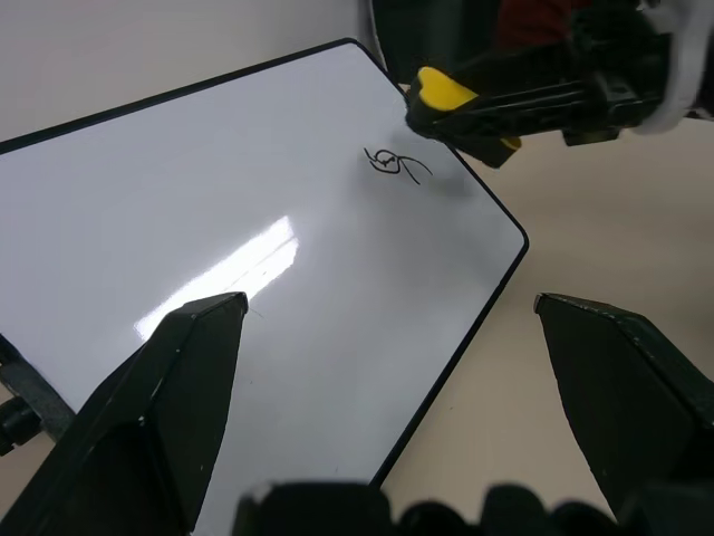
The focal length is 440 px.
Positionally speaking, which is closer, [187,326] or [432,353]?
[187,326]

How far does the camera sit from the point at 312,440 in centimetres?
18.4

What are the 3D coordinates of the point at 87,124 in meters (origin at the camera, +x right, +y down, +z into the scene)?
(-0.119, -0.065, 0.193)

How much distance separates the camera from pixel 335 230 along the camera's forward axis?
238 millimetres

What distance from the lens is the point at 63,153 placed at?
0.596 feet

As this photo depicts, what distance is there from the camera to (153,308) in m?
0.175

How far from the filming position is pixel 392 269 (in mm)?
246

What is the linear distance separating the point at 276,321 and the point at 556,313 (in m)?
0.130

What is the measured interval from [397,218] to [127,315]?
15.6cm

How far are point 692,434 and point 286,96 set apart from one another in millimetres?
256

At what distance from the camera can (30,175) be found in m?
0.171

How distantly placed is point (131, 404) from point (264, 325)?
136 millimetres

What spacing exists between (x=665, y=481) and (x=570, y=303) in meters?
0.037

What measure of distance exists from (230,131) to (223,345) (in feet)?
0.566

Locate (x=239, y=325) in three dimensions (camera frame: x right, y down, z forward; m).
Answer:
(-0.027, 0.013, 0.103)

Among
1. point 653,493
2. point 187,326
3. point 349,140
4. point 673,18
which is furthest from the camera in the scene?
point 349,140

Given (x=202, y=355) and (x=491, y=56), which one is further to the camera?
(x=491, y=56)

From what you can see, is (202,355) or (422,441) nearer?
(202,355)

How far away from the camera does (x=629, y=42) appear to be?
0.187 m

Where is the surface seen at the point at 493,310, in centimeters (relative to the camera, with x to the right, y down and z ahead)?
(8.7, 2.6, 28.2)

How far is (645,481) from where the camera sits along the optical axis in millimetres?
67

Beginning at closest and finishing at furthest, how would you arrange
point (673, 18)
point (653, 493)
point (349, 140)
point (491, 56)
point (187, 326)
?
point (653, 493)
point (187, 326)
point (673, 18)
point (491, 56)
point (349, 140)

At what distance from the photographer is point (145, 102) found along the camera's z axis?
0.702ft
